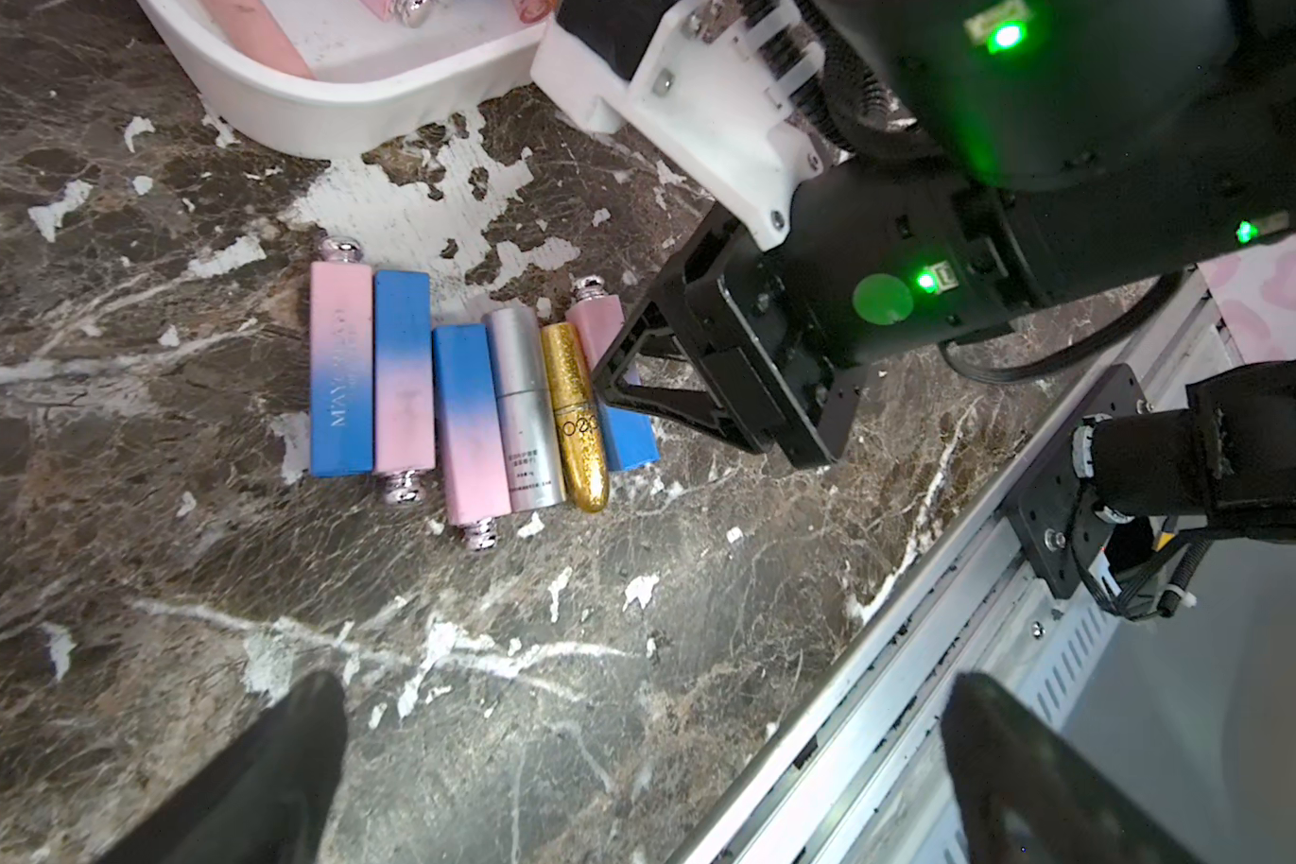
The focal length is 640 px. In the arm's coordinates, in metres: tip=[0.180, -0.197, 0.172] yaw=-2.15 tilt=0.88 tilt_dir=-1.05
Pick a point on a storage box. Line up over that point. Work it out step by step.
Storage box: pixel (351, 101)
Spot straight below the gripper: (428, 609)
Error right in the image ≈ -0.049 m
Error up in the image ≈ 0.142 m
Image right, in the arm's axes = (cos(yaw), sin(yaw)) = (cos(-2.15), sin(-2.15)) = (-0.547, -0.837)
Image up, in the arm's axes = (-sin(yaw), cos(yaw)) = (0.837, -0.547)
Move = error right * image right + error up * image up = -0.049 * (-0.547, -0.837) + 0.142 * (0.837, -0.547) = (0.146, -0.037) m
Target = tip + move = (0.180, -0.197) + (0.146, -0.037) = (0.326, -0.234) m
Distance to move = sqrt(0.146^2 + (-0.037)^2) = 0.151 m
Lined up to begin with (within 0.02 m)? 0.151 >= 0.02, so no
